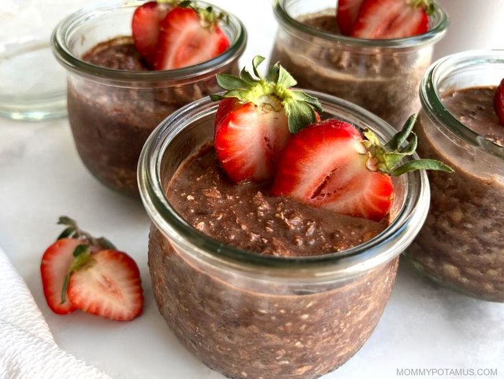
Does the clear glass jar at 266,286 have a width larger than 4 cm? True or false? True
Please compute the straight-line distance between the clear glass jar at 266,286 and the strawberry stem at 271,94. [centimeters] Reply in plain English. The vector from the clear glass jar at 266,286 to the strawberry stem at 271,94 has a length of 6.7 cm.
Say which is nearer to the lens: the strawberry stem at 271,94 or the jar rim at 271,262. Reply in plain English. Of the strawberry stem at 271,94 and the jar rim at 271,262, nearest the camera position is the jar rim.
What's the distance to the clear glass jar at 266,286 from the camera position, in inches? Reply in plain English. The estimated depth of the clear glass jar at 266,286 from the camera is 10.2 in.
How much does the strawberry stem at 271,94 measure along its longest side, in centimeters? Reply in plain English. End to end, the strawberry stem at 271,94 spans about 3.5 cm.
